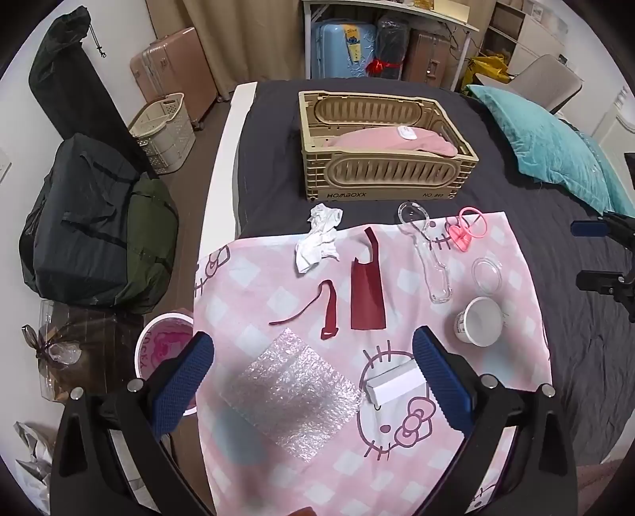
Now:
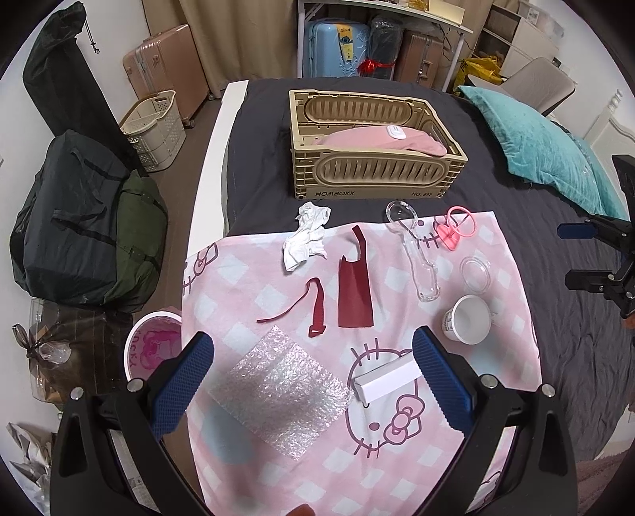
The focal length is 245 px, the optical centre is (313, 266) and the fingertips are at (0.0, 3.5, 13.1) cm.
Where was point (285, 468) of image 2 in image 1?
[295, 470]
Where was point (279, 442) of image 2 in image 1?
[289, 444]
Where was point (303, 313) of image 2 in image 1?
[316, 315]
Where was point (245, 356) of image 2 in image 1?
[257, 358]
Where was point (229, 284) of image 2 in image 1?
[241, 287]
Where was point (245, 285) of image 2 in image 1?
[257, 288]
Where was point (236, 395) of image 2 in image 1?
[248, 397]
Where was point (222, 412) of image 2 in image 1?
[233, 414]
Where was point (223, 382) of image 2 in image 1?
[235, 385]
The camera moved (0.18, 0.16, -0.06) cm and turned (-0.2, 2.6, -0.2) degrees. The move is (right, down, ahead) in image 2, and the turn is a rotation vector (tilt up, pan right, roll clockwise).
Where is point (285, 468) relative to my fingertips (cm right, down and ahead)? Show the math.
Match in image 1: (295, 470)
Lens distortion: too large to triangulate
Estimated depth ≈ 23.7 cm
Right of the camera ≈ -3.8 cm
Down from the camera ≈ 26.6 cm
From the fingertips = (right, down, depth) − fingertips = (-3.8, 26.6, 23.7) − (0.0, 3.5, 13.1) = (-3.8, 23.1, 10.6) cm
Between the fingers? no
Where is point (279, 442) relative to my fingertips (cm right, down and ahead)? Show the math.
Match in image 1: (289, 444)
Lens distortion: too large to triangulate
Estimated depth ≈ 24.8 cm
Right of the camera ≈ -4.4 cm
Down from the camera ≈ 22.3 cm
From the fingertips = (right, down, depth) − fingertips = (-4.4, 22.3, 24.8) − (0.0, 3.5, 13.1) = (-4.4, 18.8, 11.7) cm
Between the fingers? no
